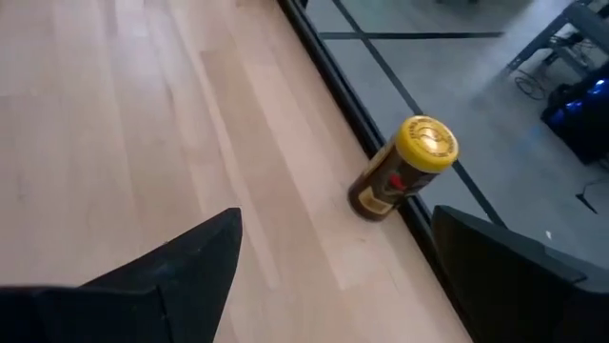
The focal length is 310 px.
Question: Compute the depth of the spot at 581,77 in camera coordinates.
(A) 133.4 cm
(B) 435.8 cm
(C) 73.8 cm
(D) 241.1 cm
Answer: (D)

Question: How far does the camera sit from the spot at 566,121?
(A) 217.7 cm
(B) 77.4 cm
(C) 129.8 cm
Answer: (A)

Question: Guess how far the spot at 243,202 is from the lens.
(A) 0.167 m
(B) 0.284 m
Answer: (B)

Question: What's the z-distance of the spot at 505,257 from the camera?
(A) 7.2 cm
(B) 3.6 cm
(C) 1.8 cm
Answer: (A)

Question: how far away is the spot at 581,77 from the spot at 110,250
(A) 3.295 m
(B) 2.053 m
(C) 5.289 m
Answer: (A)

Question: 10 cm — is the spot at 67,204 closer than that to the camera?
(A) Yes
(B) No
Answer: (B)

